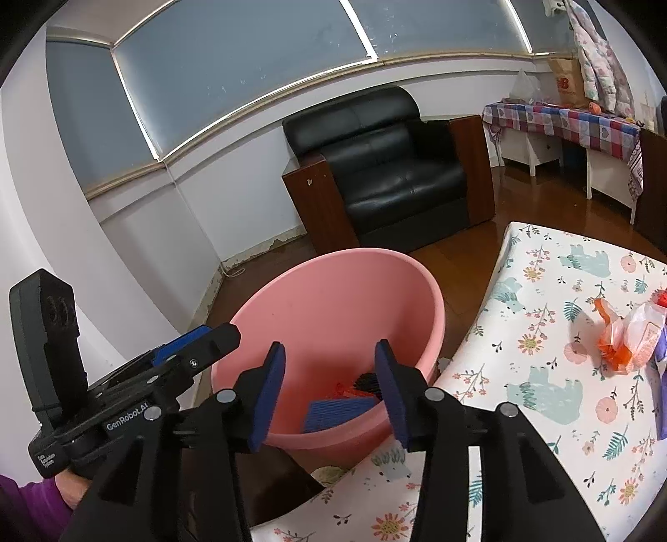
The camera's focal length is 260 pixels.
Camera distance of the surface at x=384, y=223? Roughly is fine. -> 39 in
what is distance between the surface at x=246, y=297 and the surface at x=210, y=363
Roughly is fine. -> 54 in
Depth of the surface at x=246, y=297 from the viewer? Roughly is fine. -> 56 in
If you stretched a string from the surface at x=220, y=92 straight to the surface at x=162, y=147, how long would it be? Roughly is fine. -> 21 in
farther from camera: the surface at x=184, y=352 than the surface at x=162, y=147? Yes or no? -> No
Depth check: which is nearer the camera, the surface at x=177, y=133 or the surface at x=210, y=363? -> The surface at x=210, y=363
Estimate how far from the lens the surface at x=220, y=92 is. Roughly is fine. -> 46 in
